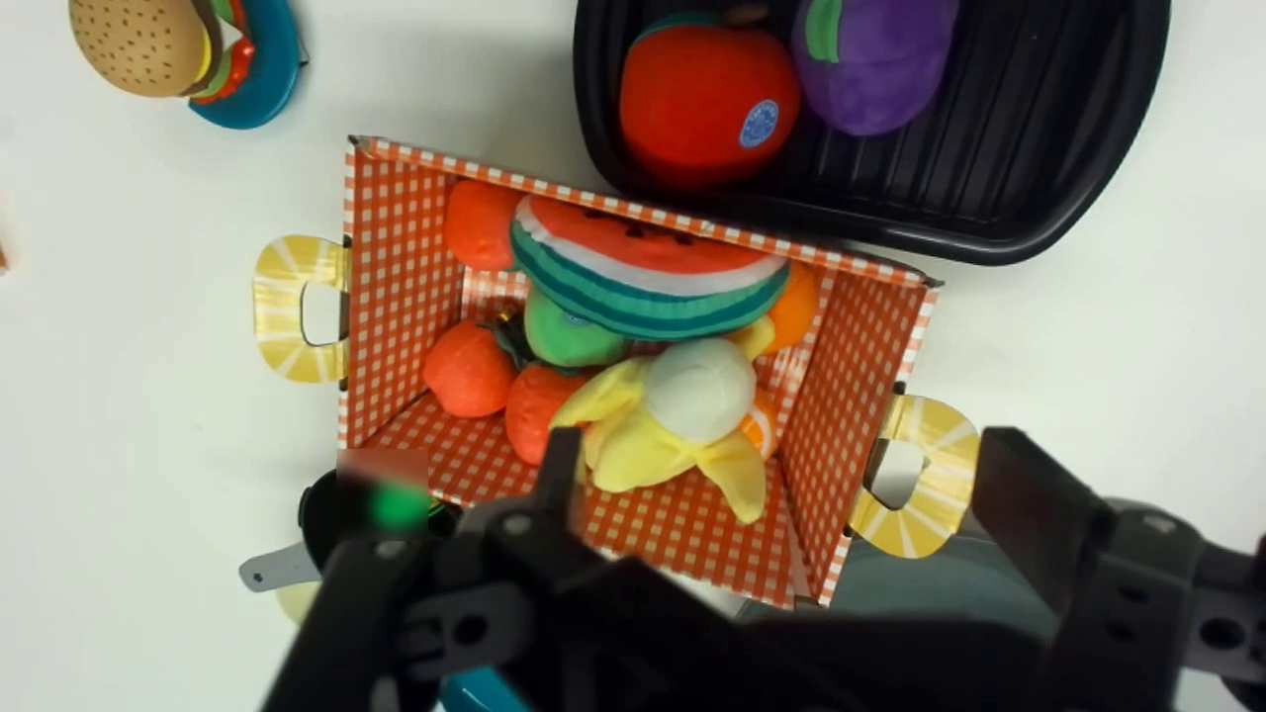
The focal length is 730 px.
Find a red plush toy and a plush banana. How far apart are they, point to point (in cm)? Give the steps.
Red plush toy: pixel (708, 104), depth ≈ 31.4 cm
Plush banana: pixel (683, 435), depth ≈ 35.6 cm
Difference across the image ≈ 14.8 cm
Depth difference = 35.6 - 31.4 = 4.2 cm
Straight-line distance = sqrt(difference across the image^2 + depth difference^2) = sqrt(14.8^2 + 4.2^2) = 15.4 cm
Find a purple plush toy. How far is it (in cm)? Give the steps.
Position in the image: (875, 64)
Edges: (796, 68), (944, 68)
Span in pixels = 944 - 796 = 148 px
True span ≈ 6.2 cm
Distance from the camera = focal length * true span / span in pixels = 730 * 6.2 / 148 = 30.6 cm
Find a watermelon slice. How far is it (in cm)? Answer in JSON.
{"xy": [653, 266], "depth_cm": 32.0}
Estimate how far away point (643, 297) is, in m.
0.320
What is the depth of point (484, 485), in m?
0.397
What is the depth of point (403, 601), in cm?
9.9
